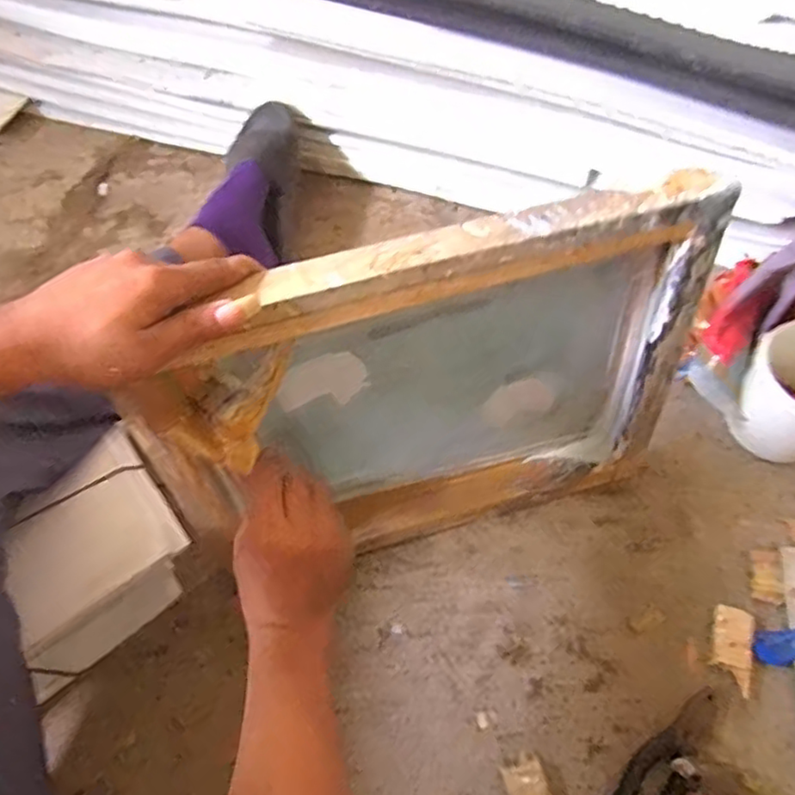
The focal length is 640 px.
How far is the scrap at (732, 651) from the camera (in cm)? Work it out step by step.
Edge pixels: (748, 612), (743, 697)
Real size ~ 8.6 cm
Apparent size = sqrt((748 - 743)**2 + (697 - 612)**2) = 85 px
Depth = focal length * real size / apparent size = 640 * 8.6 / 85 = 64.8 cm
